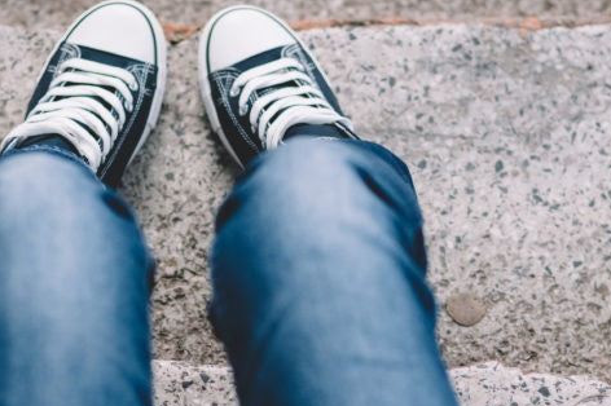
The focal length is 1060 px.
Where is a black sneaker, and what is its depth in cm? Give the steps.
Location: (100, 88)
Edges: (71, 146), (140, 4)
Size in the image = √((140 - 71)² + (146 - 4)²) = 158 px
True size ≈ 14.8 cm
Distance from the camera = focal length · true size / size in the image = 1060 · 14.8 / 158 = 99.3 cm
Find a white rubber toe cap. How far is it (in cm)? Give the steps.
Location: (242, 35)
Edges: (203, 47), (288, 26)
Size in the image = √((288 - 203)² + (47 - 26)²) = 88 px
True size ≈ 8.5 cm
Distance from the camera = focal length · true size / size in the image = 1060 · 8.5 / 88 = 102.4 cm
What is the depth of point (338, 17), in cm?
110.9
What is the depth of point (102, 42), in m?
1.027
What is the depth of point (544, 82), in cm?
105.9
